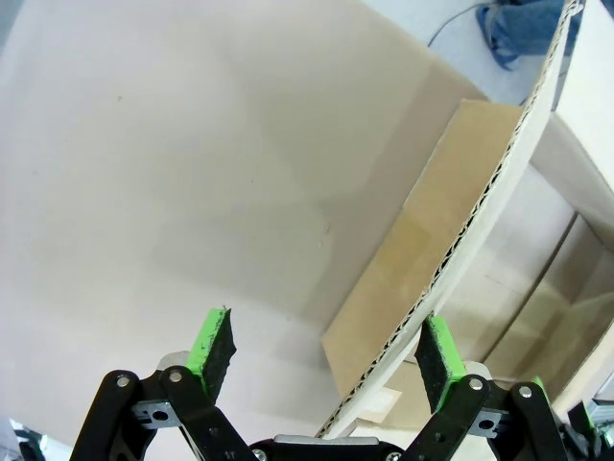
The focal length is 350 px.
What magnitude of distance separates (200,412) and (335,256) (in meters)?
0.224

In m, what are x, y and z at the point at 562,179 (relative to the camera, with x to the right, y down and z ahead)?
(0.246, -0.054, 0.268)

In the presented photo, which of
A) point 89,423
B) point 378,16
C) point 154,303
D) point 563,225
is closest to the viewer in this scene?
point 89,423

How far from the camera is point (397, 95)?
0.824 feet

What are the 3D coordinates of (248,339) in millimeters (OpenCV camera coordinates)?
(-54, 97, 311)

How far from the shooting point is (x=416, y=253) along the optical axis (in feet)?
0.820

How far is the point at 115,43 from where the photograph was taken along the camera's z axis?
0.651ft

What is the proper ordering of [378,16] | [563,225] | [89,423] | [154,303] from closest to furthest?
[89,423], [378,16], [154,303], [563,225]

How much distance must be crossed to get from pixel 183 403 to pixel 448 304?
318mm

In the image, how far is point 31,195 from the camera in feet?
0.734

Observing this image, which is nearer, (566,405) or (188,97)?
(188,97)

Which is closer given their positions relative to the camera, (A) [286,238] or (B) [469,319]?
(A) [286,238]

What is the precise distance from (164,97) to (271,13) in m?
0.097

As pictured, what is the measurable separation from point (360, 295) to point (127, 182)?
213 mm

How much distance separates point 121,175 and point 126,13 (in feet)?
0.405

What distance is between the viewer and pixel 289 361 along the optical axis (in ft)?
1.083

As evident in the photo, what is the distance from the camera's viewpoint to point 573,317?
0.384 metres

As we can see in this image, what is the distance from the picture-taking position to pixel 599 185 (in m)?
0.213

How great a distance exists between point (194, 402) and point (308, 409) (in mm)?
324

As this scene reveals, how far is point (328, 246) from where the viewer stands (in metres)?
0.290

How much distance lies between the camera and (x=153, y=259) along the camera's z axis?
0.873 feet

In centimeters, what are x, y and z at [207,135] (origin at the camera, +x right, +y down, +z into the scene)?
(-7.2, -7.2, 23.9)

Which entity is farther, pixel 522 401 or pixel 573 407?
pixel 573 407
